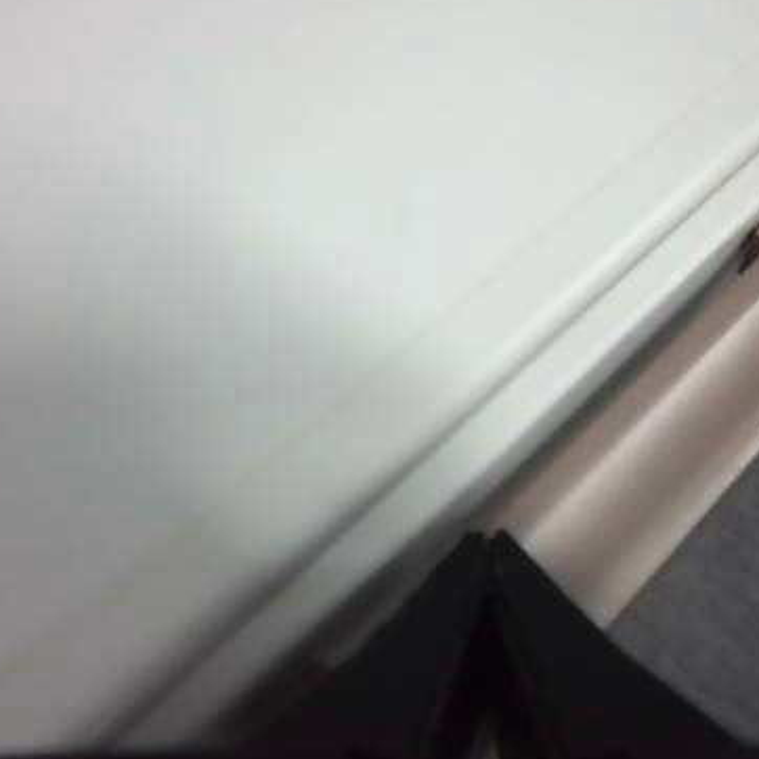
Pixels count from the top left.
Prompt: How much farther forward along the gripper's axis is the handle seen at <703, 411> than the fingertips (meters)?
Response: 0.031 m

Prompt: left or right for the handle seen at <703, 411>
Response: right

